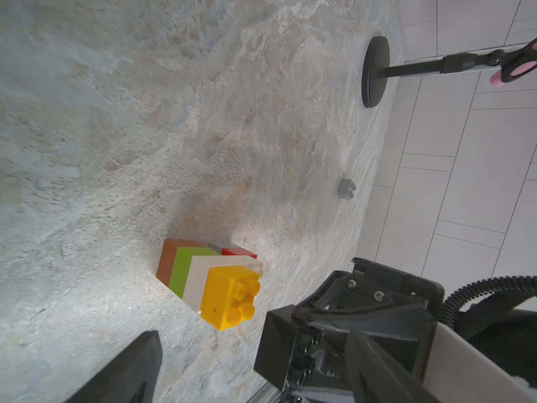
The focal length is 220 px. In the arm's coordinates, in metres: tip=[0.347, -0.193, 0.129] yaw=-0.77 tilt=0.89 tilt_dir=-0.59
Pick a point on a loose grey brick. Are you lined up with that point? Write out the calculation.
Loose grey brick: at (346, 189)
Going straight down, the gripper lands at: (134, 253)
Gap right in the picture ≈ 0.384 m
Gap up in the picture ≈ -0.025 m, after correcting for the viewing angle (in raw pixels, the point is above the landing spot)
Picture right, in the arm's axes = (cos(yaw), sin(yaw)) = (cos(-0.77), sin(-0.77)) = (0.718, -0.696)
Picture up, in the arm's axes = (-sin(yaw), cos(yaw)) = (0.696, 0.718)
Move = gap right × picture right + gap up × picture up = 0.384 × (0.718, -0.696) + (-0.025) × (0.696, 0.718) = (0.258, -0.285) m
Target = tip + move = (0.347, -0.193) + (0.258, -0.285) = (0.605, -0.478) m
Length of the move = √(0.258² + (-0.285)²) = 0.384 m
Lined up (within 0.02 m)? 0.384 ≥ 0.02, so no
